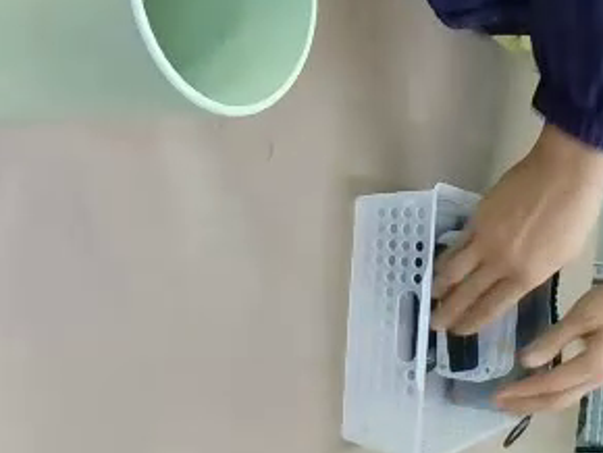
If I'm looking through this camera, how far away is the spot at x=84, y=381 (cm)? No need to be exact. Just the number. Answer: 38
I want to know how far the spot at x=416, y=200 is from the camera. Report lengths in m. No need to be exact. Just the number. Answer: 0.54
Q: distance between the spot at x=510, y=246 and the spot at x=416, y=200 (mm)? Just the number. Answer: 79
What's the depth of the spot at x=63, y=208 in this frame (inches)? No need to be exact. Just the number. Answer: 15
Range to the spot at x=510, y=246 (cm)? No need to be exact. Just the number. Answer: 50
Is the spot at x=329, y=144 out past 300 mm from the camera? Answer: Yes
